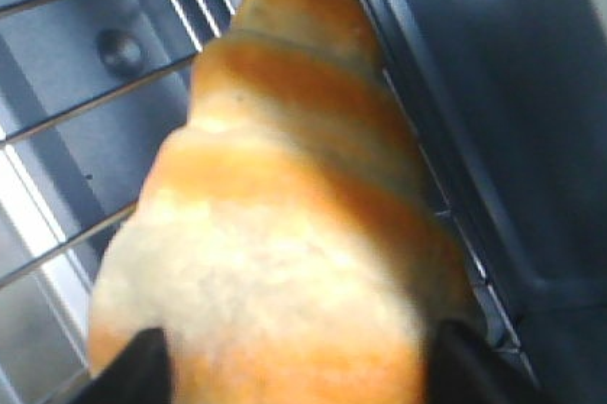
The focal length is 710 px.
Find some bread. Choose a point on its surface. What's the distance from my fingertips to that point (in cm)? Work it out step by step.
Where the fingertips would meet: at (311, 378), depth ≈ 11.7 cm
Bread: at (283, 248), depth ≈ 11.6 cm
Ahead = object depth − fingertip depth = 11.6 − 11.7 = -0.1 cm
Right of the fingertips ≈ -0.5 cm
Down from the fingertips ≈ -2.2 cm
Total distance = √(ahead² + right² + down²) = √((-0.1)² + (-0.5)² + (-2.2)²) = 2.3 cm
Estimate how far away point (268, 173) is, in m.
0.12
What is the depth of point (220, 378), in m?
0.11
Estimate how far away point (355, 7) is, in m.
0.16
